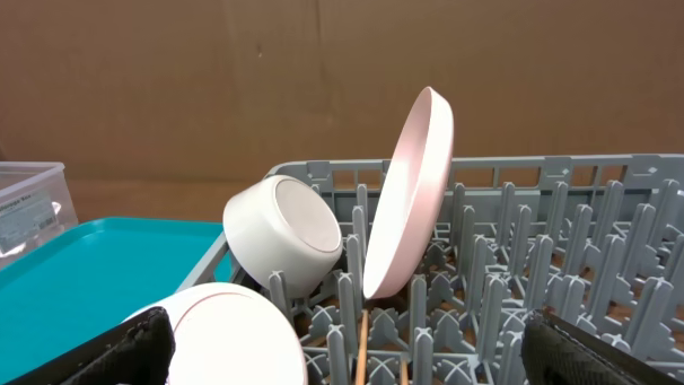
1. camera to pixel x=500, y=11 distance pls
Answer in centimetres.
49.1
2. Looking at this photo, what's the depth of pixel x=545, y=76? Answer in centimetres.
51.2
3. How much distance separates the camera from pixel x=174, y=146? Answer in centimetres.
69.9
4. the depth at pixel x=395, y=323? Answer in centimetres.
31.9
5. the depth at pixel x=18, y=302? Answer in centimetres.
40.8
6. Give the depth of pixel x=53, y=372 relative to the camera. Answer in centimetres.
6.2
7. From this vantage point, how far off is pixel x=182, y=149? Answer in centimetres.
69.8
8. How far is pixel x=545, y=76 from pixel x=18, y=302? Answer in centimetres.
71.6
